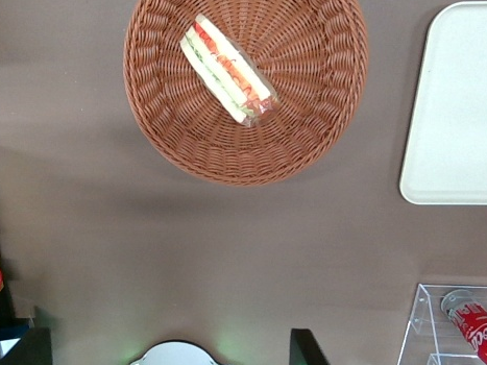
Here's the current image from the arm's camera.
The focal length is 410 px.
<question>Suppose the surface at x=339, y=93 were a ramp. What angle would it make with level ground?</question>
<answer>63°</answer>
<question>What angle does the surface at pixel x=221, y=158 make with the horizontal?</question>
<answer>55°</answer>
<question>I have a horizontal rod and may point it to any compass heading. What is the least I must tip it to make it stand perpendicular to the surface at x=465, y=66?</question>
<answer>89°</answer>
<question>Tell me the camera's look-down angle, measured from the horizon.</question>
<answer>69°</answer>
